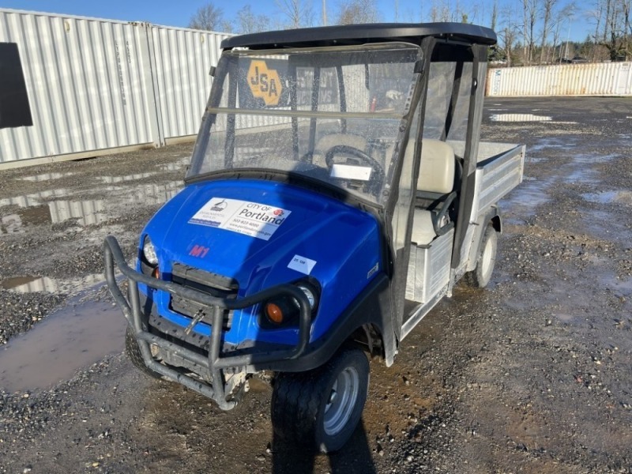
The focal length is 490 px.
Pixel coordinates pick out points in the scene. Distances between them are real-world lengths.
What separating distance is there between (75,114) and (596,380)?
1168cm

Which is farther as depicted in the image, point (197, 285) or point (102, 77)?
point (102, 77)

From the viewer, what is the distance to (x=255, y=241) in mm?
2453

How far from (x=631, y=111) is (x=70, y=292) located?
2323 cm

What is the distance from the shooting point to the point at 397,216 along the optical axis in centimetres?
273

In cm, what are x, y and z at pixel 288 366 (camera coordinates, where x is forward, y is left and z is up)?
(217, 12, -58)

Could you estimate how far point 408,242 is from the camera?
2.87 m

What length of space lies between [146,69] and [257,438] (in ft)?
39.7

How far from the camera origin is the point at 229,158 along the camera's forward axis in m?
3.15

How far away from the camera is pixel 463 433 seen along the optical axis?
110 inches

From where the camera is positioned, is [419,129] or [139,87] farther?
[139,87]

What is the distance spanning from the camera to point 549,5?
49.8 metres

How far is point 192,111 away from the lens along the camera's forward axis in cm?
1442

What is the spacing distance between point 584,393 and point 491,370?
1.86 ft

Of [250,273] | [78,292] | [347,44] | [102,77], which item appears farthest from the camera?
[102,77]

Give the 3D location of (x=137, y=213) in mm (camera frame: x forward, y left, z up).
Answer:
(7141, 2615, 341)

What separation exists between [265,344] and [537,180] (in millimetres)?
8202

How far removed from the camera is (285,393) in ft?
7.70

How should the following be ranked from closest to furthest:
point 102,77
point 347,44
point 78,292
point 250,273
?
1. point 250,273
2. point 347,44
3. point 78,292
4. point 102,77

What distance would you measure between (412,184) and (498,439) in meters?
1.51

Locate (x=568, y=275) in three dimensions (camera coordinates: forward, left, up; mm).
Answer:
(4891, -2527, -384)

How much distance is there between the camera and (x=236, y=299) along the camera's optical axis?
211cm

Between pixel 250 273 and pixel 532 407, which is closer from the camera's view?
pixel 250 273
